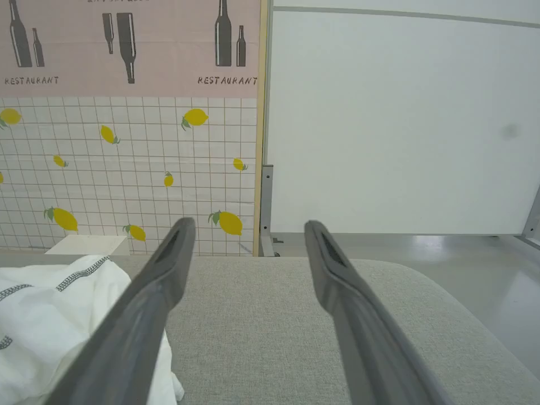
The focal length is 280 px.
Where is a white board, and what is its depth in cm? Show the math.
Position in the image: (421, 104)
Edge pixels: (423, 233), (433, 19)
Apparent span = sqrt((433 - 423)^2 + (233 - 19)^2) = 214 px
Actual span ≈ 79.5 cm
Distance from the camera = focal length * actual span / apparent span = 280 * 79.5 / 214 = 104.0 cm
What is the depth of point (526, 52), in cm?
89.9
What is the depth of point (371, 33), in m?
0.898
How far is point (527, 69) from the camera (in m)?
0.917
